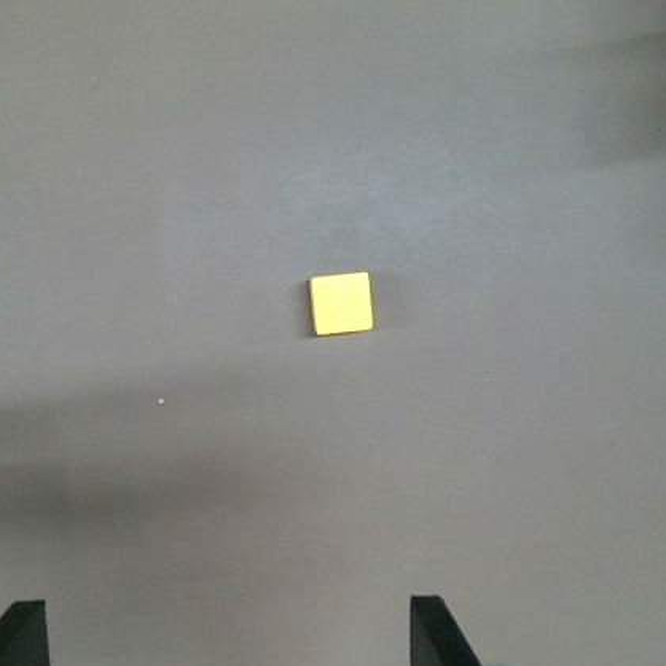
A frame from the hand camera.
Query: I need the width of the yellow block.
Options: 4.9 cm | 11.4 cm | 7.5 cm | 17.4 cm
Result: 4.9 cm
Query: From where this photo was taken, how far away is the yellow block?
Options: 82.8 cm | 52.8 cm
Result: 52.8 cm
